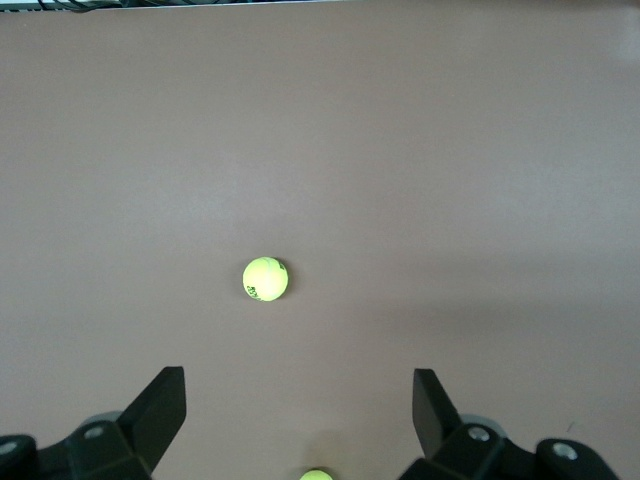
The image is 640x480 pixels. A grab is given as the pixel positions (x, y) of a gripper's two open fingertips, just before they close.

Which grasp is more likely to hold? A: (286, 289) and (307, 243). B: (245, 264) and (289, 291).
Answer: B

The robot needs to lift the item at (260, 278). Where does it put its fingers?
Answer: [[250, 255], [283, 300]]

